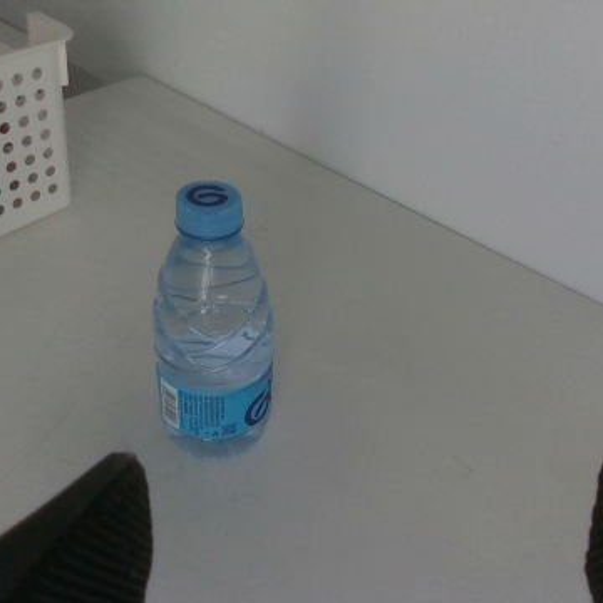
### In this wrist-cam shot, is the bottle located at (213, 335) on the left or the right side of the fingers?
left

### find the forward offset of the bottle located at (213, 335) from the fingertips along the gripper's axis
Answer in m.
0.239 m

